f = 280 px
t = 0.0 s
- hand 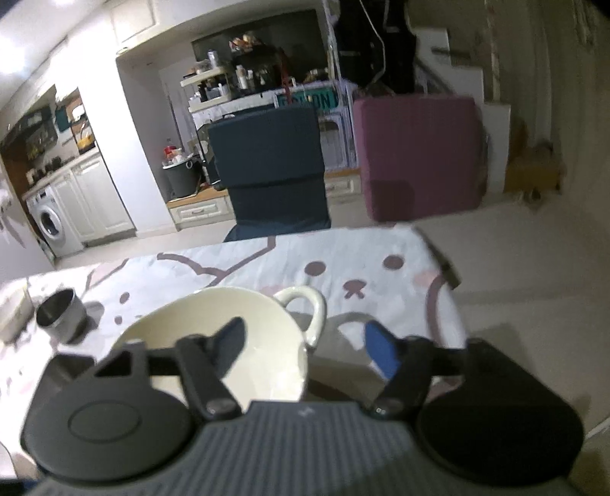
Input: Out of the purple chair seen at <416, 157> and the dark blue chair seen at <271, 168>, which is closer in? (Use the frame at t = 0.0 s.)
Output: The dark blue chair.
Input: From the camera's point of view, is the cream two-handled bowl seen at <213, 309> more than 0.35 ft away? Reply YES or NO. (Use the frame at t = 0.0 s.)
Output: YES.
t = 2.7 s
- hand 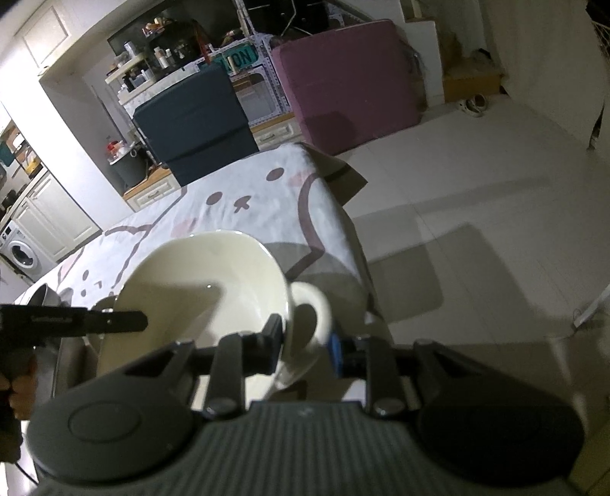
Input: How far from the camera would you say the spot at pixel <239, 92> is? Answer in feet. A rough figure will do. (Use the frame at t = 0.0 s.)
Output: ~5 ft.
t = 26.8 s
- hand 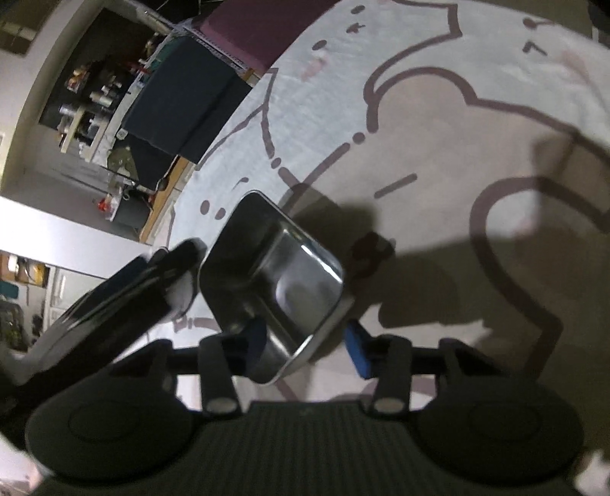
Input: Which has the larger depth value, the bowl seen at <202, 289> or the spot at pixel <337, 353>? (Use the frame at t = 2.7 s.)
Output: The bowl seen at <202, 289>.
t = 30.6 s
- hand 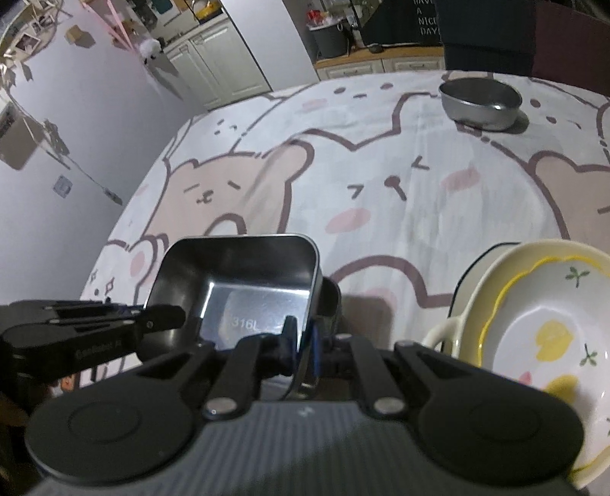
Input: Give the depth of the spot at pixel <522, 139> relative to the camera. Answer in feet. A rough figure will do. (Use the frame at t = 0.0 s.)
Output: ~6 ft.
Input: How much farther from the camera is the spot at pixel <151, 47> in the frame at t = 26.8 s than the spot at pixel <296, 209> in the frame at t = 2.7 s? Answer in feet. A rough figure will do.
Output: 3 ft.
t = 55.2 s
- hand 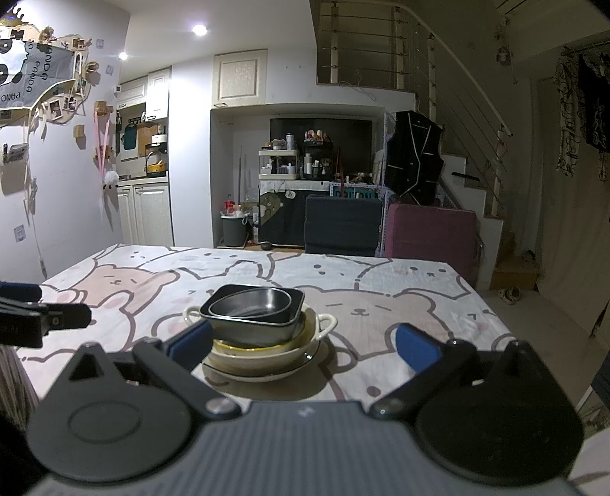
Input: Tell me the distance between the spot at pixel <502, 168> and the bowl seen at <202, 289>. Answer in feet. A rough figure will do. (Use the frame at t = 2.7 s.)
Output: ~5 ft.
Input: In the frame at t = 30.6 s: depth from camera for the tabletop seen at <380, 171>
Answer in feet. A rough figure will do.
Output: ~1 ft.
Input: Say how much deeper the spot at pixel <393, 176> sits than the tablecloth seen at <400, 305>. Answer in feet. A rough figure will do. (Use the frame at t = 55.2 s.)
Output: ~5 ft.
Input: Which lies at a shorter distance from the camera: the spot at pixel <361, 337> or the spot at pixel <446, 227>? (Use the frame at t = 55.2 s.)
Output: The spot at pixel <361, 337>.
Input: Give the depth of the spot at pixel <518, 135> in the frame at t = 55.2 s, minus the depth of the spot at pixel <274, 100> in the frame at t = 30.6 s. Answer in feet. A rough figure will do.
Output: 5 ft.
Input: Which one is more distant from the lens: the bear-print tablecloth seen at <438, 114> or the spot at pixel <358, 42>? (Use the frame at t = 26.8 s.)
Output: The spot at pixel <358, 42>.
